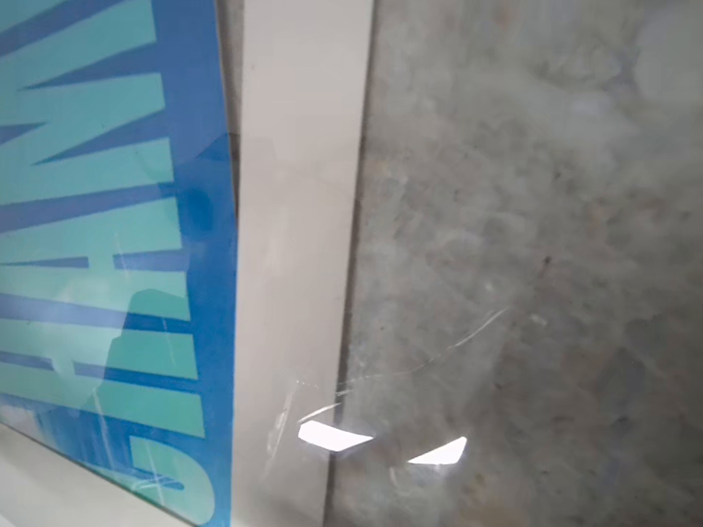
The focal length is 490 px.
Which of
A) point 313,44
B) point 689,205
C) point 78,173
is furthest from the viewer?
point 78,173

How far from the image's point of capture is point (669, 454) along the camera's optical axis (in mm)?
74

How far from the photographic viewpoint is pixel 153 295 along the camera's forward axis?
11.8cm

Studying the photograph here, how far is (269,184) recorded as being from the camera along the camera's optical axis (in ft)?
0.328

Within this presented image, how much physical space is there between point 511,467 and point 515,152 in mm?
49

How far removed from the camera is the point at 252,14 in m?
0.098

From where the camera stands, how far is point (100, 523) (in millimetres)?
140

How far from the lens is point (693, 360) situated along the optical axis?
72 mm

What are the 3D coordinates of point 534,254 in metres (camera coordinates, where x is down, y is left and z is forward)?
(-0.001, -0.028, 0.080)

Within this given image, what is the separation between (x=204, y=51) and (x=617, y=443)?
0.101m

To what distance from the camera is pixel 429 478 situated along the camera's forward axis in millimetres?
91

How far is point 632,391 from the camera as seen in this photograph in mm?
75

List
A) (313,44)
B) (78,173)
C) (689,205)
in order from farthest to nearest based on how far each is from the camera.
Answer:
(78,173)
(313,44)
(689,205)

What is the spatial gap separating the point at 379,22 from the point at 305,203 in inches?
1.20

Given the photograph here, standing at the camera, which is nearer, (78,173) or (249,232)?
(249,232)

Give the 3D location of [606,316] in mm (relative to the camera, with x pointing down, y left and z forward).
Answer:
(8, -38, 76)

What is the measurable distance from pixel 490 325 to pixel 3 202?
0.142 metres

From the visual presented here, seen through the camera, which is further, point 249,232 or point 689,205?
point 249,232

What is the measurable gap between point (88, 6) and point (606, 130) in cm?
11.0

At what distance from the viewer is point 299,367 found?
101mm

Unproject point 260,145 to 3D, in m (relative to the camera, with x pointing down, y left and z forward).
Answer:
(-0.021, 0.018, 0.100)

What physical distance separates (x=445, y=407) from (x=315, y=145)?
52 millimetres
